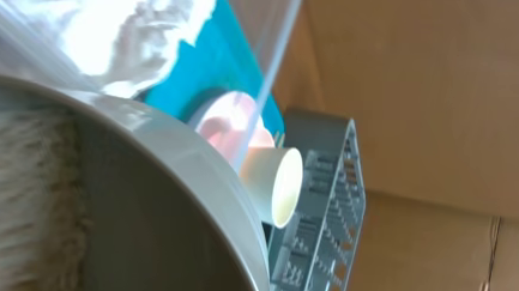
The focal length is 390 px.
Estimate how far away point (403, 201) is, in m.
1.246
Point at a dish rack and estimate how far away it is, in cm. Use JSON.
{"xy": [313, 247], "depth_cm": 53.6}
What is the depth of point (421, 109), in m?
0.755
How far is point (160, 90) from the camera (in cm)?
31.4
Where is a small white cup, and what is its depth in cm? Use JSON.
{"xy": [271, 169], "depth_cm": 34.5}
